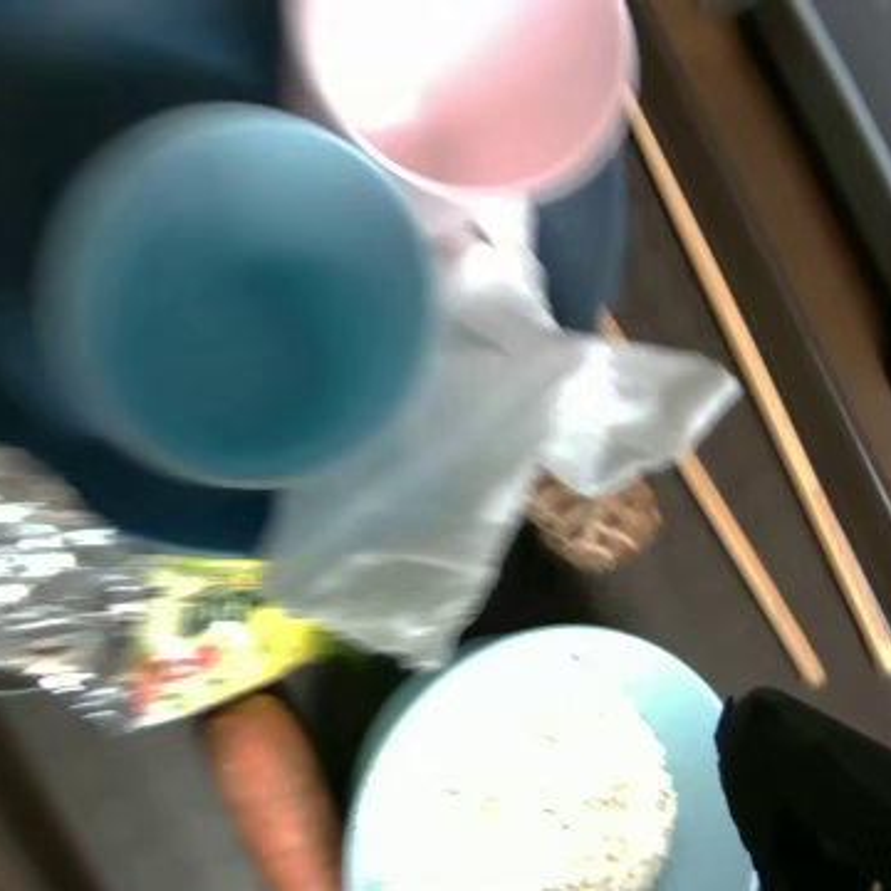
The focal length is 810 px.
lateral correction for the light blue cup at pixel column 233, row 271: left
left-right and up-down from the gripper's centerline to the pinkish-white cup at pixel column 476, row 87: 31mm to the right / 65mm up
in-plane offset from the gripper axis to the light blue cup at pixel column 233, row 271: 24mm to the left / 31mm up
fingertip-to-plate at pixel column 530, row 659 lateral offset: 53mm to the right
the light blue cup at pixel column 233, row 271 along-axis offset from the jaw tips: 99mm
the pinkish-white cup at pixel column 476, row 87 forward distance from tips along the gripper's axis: 136mm
